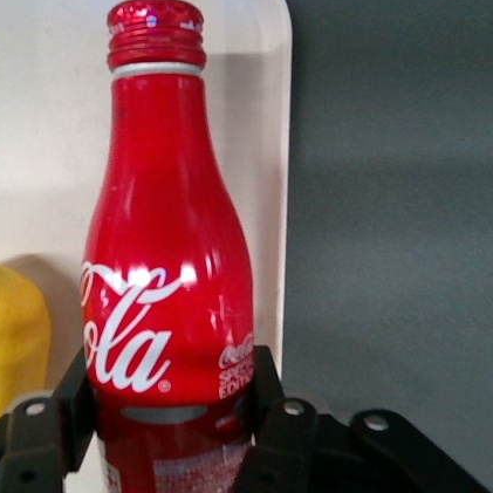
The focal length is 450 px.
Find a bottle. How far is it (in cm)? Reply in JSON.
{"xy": [165, 269], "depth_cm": 11.1}
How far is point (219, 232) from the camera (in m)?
0.119
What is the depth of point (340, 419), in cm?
20.5
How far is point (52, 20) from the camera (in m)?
0.179
